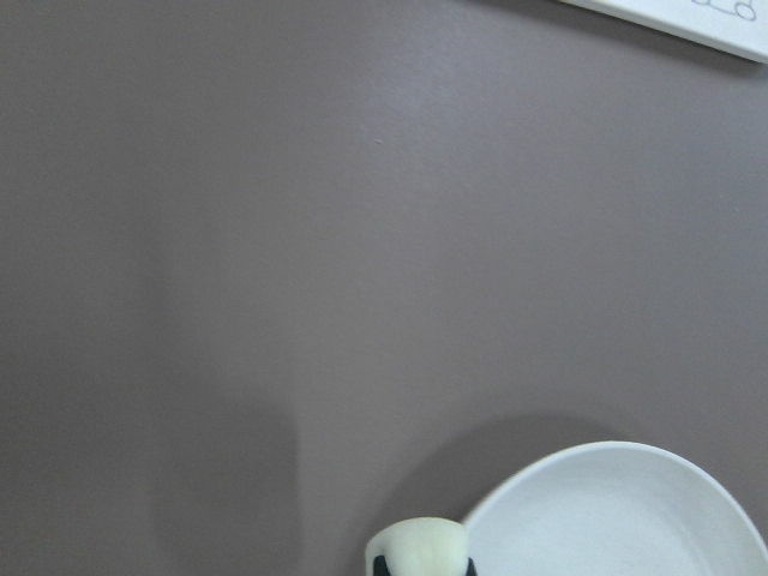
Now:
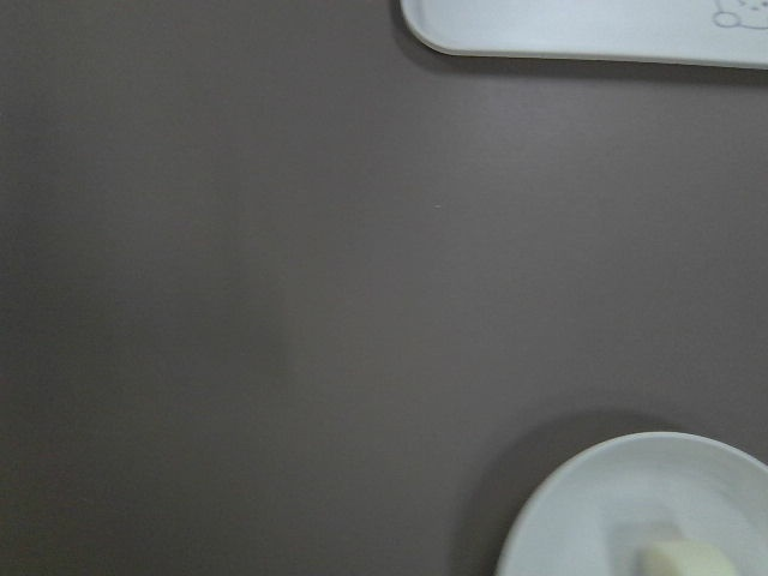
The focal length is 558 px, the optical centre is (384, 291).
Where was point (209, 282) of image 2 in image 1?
[59, 208]
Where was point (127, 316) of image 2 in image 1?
out of view
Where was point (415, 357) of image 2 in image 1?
[354, 337]
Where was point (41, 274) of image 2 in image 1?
out of view
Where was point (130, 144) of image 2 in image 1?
out of view
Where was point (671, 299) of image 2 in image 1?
[642, 289]
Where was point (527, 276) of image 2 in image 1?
[493, 247]
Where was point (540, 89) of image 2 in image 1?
[515, 28]
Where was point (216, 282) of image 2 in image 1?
[70, 209]
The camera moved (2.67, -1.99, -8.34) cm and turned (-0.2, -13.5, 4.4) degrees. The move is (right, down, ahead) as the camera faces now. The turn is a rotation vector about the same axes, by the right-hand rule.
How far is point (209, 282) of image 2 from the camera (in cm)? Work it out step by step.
Match in image 1: (59, 208)
Lens distortion: small
Corrected for the turn = (59, 208) rotated by (0.2, 13.5, -4.4) degrees = (211, 232)
Shift in y = 232 - 282 = -50 px
Pixels from centre = 232 - 291 = -59 px
Depth = (focal length * move down - pixels from centre * move ahead) / shift = (558 * (-1.99) - (-59) * (-8.34)) / (-50) = (-1110.42 - 492.06) / (-50) = -1602.48 / (-50) = 32.0 cm
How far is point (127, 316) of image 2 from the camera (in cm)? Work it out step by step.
Match in image 1: out of view, so can't triangulate
Depth ~ 30.9 cm
